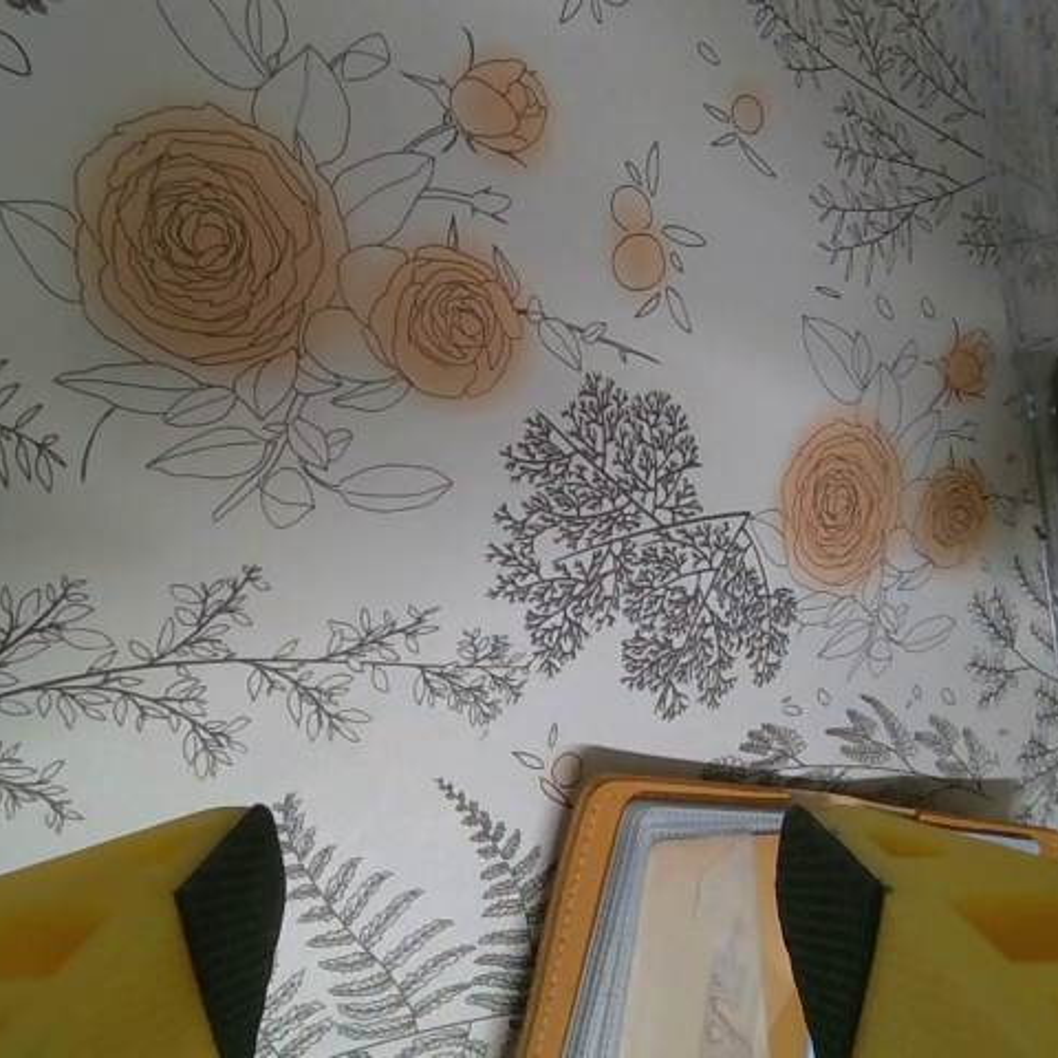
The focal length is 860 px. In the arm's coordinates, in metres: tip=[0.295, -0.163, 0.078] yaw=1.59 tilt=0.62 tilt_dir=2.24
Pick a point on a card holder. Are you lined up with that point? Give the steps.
Card holder: at (664, 953)
Where the gripper would land, going straight down: (347, 701)
Error right in the image ≈ 0.062 m
Error up in the image ≈ -0.061 m
Image right, in the arm's axes = (cos(yaw), sin(yaw)) = (cos(1.59), sin(1.59)) = (-0.019, 1.000)
Image up, in the arm's axes = (-sin(yaw), cos(yaw)) = (-1.000, -0.019)
Move = error right × image right + error up × image up = 0.062 × (-0.019, 1.000) + (-0.061) × (-1.000, -0.019) = (0.060, 0.063) m
Goal = tip + move = (0.295, -0.163) + (0.060, 0.063) = (0.355, -0.100) m
Distance to move = √(0.060² + 0.063²) = 0.087 m
Lined up (within 0.02 m)? 0.087 ≥ 0.02, so no
